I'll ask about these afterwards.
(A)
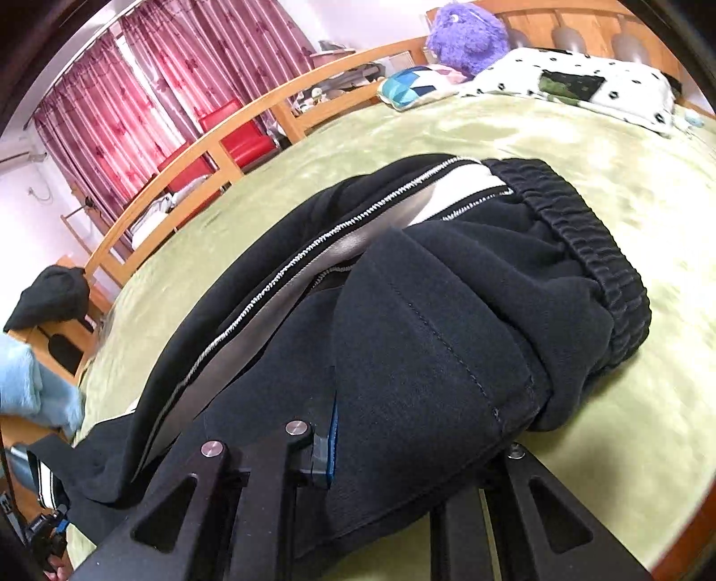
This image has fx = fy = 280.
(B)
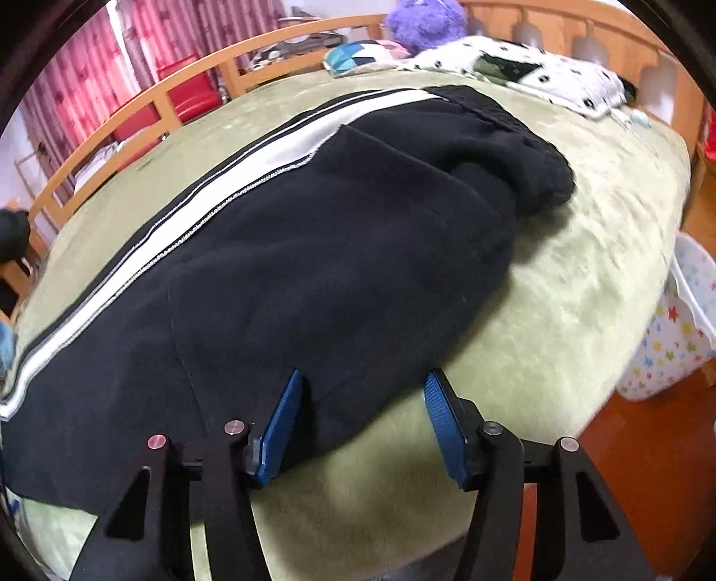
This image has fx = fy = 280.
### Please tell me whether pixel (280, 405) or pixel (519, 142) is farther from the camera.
pixel (519, 142)

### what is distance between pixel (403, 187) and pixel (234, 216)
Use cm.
11.1

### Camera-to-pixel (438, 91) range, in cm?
16.7

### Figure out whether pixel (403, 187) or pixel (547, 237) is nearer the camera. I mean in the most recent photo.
pixel (403, 187)

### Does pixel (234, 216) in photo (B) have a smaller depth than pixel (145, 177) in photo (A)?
yes

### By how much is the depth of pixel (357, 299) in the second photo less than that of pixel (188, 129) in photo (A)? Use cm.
139.6

